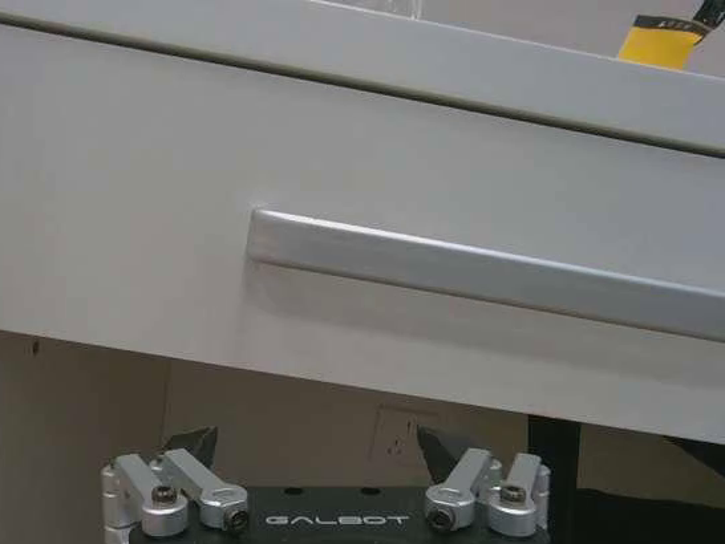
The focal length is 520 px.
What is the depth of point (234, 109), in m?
0.210
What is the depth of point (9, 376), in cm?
26.5
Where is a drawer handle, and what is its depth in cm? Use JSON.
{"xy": [283, 239], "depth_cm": 19.8}
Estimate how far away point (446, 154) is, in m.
0.215
